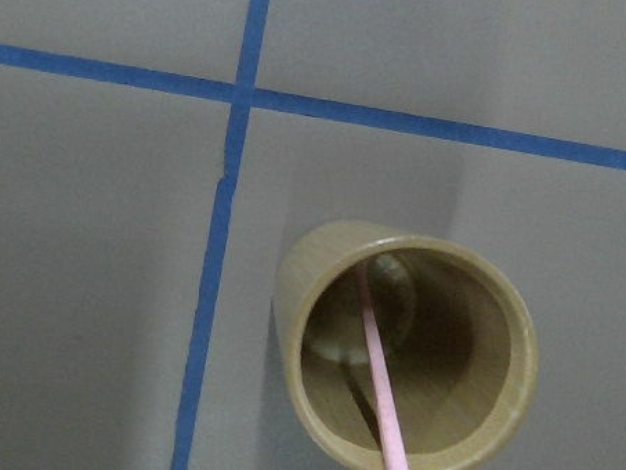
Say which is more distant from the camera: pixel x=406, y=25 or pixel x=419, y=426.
pixel x=406, y=25

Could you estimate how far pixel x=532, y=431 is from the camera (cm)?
35.5 centimeters

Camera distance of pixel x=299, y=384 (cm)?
21.3 centimeters

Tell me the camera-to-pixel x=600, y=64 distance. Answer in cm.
34.8 centimeters

